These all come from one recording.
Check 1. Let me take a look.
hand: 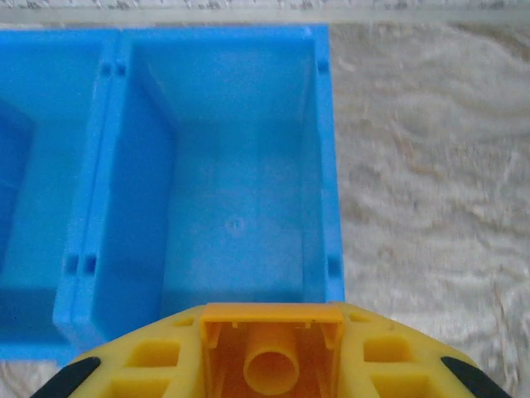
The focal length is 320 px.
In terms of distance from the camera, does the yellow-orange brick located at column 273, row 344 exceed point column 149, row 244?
no
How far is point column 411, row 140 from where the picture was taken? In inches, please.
12.8 inches
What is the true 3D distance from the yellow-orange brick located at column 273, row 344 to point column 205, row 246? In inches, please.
9.2 inches
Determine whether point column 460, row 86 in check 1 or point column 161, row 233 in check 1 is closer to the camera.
point column 161, row 233 in check 1
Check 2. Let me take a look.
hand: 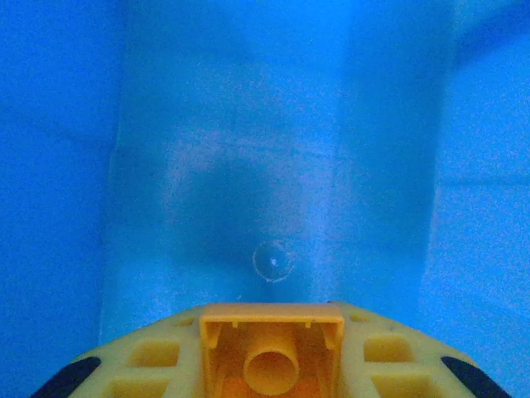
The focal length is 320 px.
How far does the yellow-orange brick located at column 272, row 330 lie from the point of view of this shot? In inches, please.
2.8 inches
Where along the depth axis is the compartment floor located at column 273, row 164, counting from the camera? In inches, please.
4.9 inches
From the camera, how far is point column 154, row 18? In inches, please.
4.6 inches
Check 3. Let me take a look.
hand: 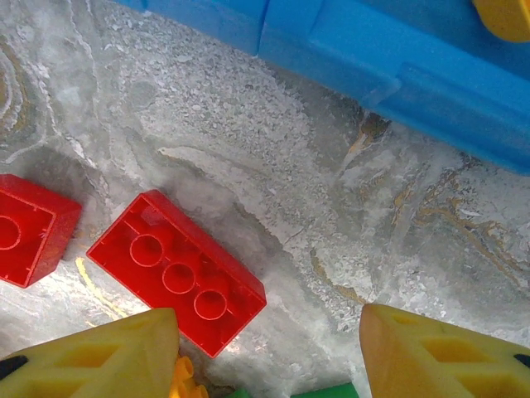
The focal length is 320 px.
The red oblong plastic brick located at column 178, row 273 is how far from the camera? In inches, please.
5.0 inches
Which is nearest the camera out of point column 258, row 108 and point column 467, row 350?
point column 467, row 350
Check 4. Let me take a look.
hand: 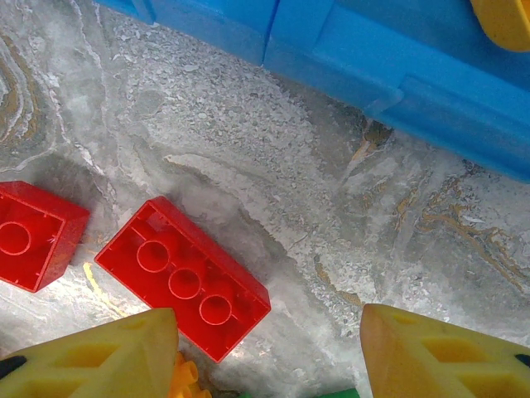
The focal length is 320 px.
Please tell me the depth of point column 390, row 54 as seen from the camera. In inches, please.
3.4 inches
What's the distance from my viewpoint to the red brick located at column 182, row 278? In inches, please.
5.1 inches
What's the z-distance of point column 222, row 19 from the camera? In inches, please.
3.4 inches
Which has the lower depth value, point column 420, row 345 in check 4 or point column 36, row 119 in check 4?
point column 420, row 345 in check 4
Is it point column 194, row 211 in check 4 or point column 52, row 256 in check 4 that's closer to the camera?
point column 52, row 256 in check 4
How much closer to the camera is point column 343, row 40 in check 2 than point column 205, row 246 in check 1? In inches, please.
6.8 inches
